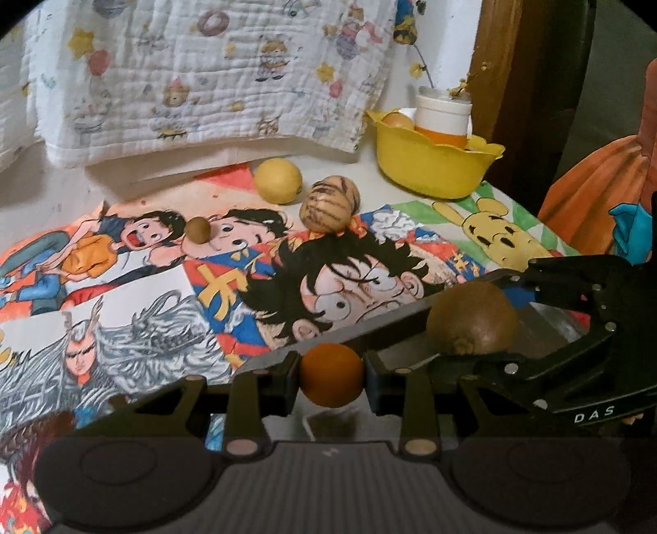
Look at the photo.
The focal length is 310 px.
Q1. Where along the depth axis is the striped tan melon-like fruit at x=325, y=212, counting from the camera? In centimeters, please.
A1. 29

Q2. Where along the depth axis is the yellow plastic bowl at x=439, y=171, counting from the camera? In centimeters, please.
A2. 37

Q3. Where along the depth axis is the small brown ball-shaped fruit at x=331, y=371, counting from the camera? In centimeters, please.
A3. 13

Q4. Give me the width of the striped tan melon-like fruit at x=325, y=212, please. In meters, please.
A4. 0.05

